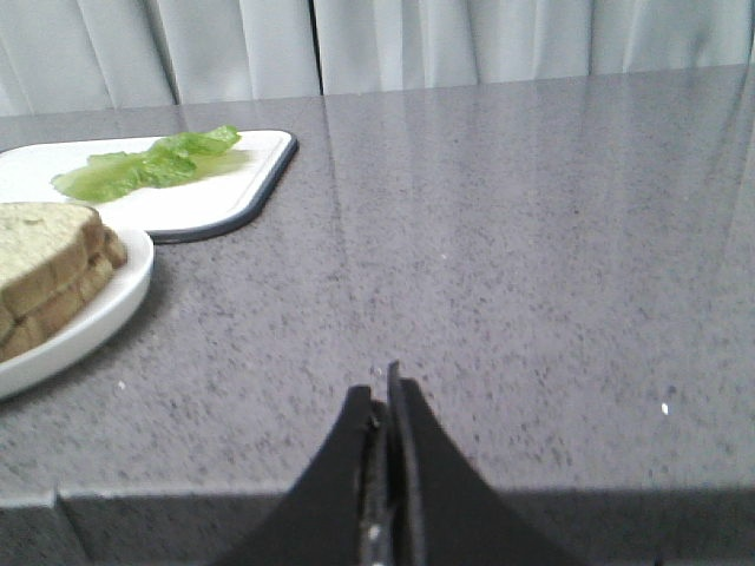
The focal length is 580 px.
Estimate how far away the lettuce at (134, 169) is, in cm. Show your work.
Real size ≈ 14.1 cm
Edges: (58, 189), (234, 144)
Apparent size = √((234 - 58)² + (189 - 144)²) = 182 px
Depth = focal length · real size / apparent size = 580 · 14.1 / 182 = 44.9 cm
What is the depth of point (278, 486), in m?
0.201
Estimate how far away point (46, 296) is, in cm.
28.2
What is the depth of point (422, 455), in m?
0.085
